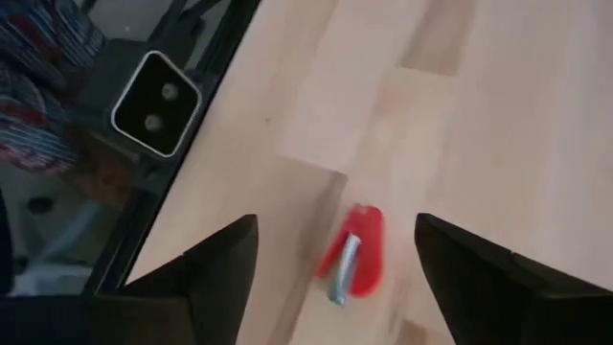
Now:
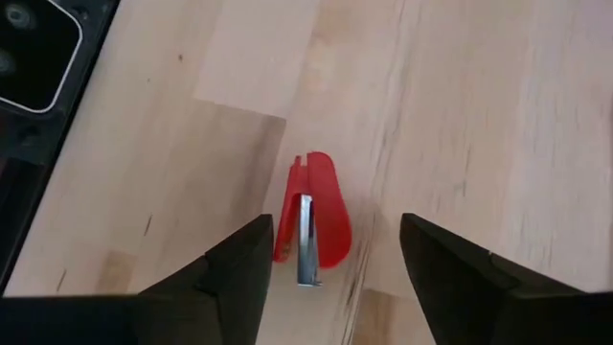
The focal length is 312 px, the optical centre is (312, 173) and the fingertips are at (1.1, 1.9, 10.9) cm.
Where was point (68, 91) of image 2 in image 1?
[185, 141]
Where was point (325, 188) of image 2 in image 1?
[371, 234]
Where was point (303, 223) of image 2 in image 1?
[346, 257]
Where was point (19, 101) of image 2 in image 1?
[157, 148]
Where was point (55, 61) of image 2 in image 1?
[180, 120]
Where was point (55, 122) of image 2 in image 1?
[172, 163]
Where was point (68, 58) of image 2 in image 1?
[188, 118]
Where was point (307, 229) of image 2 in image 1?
[349, 262]
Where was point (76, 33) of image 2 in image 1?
[196, 99]
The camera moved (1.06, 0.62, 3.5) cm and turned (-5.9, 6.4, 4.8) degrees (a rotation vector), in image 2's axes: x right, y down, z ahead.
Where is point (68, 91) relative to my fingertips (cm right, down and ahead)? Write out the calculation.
Match in image 1: (185, 141)
Lens distortion: small
Corrected for the turn = (185, 141) rotated by (5.9, -6.4, -4.8) degrees = (136, 118)
Parallax in x = 136 - 68 = 68 px
Pixels from centre = 136 - 312 = -176 px
Depth = (focal length * move right - pixels from centre * move ahead) / parallax = (312 * 1.06 - (-176) * 3.5) / 68 = (330.72 - (-616)) / 68 = 946.72 / 68 = 13.9 cm
Right of the camera ~ -11.1 cm
Down from the camera ~ -3.7 cm
Offset = (right, down, depth) - fingertips = (-11.1, -3.7, 13.9) - (1.1, 1.9, 10.9) = (-12.2, -5.6, 3.0) cm
Between the fingers? no
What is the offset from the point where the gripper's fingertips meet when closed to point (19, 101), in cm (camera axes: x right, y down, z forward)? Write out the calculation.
Match in image 1: (157, 148)
Lens distortion: small
Corrected for the turn = (157, 148) rotated by (5.9, -6.4, -4.8) degrees = (105, 128)
Parallax in x = 105 - 19 = 86 px
Pixels from centre = 105 - 312 = -207 px
Depth = (focal length * move right - pixels from centre * move ahead) / parallax = (312 * 1.06 - (-207) * 3.5) / 86 = (330.72 - (-724.5)) / 86 = 1055.22 / 86 = 12.3 cm
Right of the camera ~ -11.7 cm
Down from the camera ~ -2.9 cm
Offset = (right, down, depth) - fingertips = (-11.7, -2.9, 12.3) - (1.1, 1.9, 10.9) = (-12.8, -4.8, 1.4) cm
Between the fingers? no
